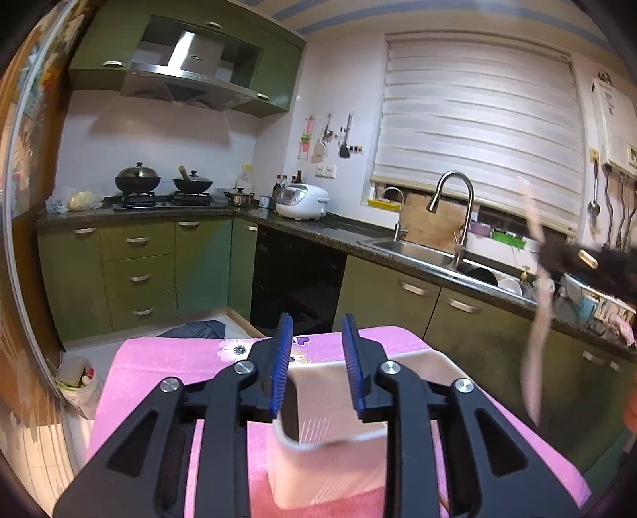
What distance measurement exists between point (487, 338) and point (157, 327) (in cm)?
172.9

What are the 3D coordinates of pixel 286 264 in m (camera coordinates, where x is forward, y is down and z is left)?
(1.242, 0.017, 0.150)

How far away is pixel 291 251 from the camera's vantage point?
3.955ft

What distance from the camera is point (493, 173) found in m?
1.046

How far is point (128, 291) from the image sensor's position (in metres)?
1.084

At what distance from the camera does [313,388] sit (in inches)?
6.07

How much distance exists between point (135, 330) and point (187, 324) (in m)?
0.394

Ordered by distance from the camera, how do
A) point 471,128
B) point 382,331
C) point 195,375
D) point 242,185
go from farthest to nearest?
point 242,185 > point 471,128 > point 382,331 > point 195,375

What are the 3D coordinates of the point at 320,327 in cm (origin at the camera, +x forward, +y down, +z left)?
(114.6, 31.7, -2.1)

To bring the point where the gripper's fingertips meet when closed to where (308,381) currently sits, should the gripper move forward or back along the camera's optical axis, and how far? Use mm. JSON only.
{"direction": "forward", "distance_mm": 22}

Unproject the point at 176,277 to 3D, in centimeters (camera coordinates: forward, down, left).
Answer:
(132.7, 10.1, 85.2)

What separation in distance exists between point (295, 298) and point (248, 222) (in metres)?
0.556

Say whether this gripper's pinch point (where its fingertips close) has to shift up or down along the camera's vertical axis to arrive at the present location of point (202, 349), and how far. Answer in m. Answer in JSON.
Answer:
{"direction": "down", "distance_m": 0.109}

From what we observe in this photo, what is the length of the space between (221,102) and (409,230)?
1.601 m

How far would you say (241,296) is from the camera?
157.9 cm

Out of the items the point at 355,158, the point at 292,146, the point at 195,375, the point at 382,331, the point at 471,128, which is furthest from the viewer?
the point at 292,146

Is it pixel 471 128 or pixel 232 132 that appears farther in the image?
pixel 232 132

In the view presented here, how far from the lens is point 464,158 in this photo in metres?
1.142

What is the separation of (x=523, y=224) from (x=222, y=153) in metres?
2.238

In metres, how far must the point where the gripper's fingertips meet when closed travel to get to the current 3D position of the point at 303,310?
1.094

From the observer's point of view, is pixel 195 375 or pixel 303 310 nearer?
pixel 195 375

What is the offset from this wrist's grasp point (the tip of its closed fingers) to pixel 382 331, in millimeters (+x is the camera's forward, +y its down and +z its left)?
(378, 118, -144)

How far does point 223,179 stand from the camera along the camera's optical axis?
191.2 centimetres

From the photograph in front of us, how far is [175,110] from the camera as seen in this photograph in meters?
1.373

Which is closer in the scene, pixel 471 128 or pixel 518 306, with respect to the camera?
pixel 518 306

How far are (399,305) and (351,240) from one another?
35.1 centimetres

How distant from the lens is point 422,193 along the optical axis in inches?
53.28
